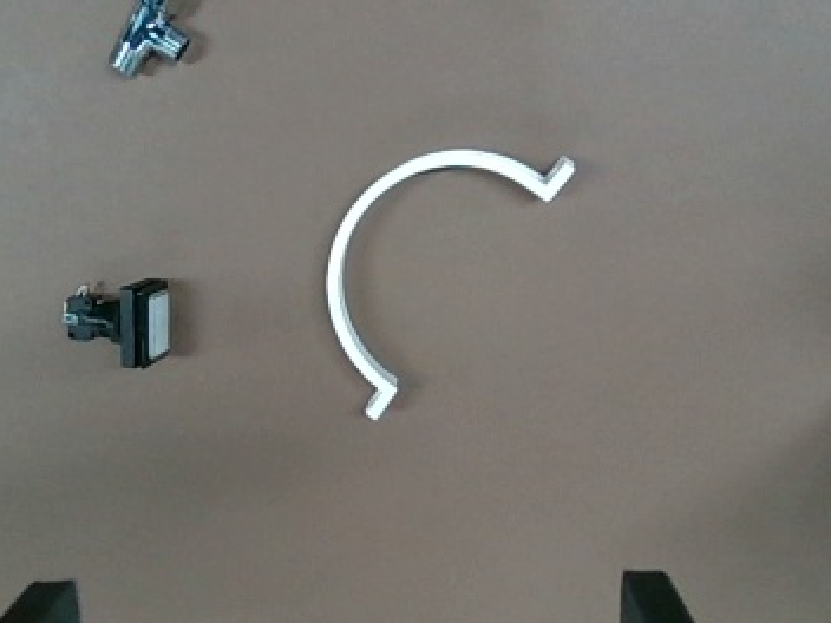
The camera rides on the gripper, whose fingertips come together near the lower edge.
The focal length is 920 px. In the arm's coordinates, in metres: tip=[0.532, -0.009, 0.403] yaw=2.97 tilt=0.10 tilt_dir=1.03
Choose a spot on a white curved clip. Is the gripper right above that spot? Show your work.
White curved clip: pixel (466, 156)
Spot straight below the gripper: (419, 232)
Error right in the image ≈ 0.029 m
Error up in the image ≈ 0.048 m
Image right, in the arm's axes = (cos(yaw), sin(yaw)) = (cos(2.97), sin(2.97)) = (-0.985, 0.171)
Image up, in the arm's axes = (-sin(yaw), cos(yaw)) = (-0.171, -0.985)
Move = error right * image right + error up * image up = 0.029 * (-0.985, 0.171) + 0.048 * (-0.171, -0.985) = (-0.037, -0.042) m
Target = tip + move = (0.532, -0.009) + (-0.037, -0.042) = (0.495, -0.051) m
Length of the move = sqrt((-0.037)^2 + (-0.042)^2) = 0.056 m
Lined up (within 0.02 m)? 0.056 >= 0.02, so no
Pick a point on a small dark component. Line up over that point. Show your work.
Small dark component: pixel (131, 319)
Spot straight below the gripper: (419, 232)
Error right in the image ≈ -0.176 m
Error up in the image ≈ -0.047 m
Image right, in the arm's axes = (cos(yaw), sin(yaw)) = (cos(2.97), sin(2.97)) = (-0.985, 0.171)
Image up, in the arm's axes = (-sin(yaw), cos(yaw)) = (-0.171, -0.985)
Move = error right * image right + error up * image up = -0.176 * (-0.985, 0.171) + (-0.047) * (-0.171, -0.985) = (0.181, 0.016) m
Target = tip + move = (0.532, -0.009) + (0.181, 0.016) = (0.713, 0.007) m
Length of the move = sqrt(0.181^2 + 0.016^2) = 0.182 m
Lined up before the move (within 0.02 m)? 0.182 >= 0.02, so no
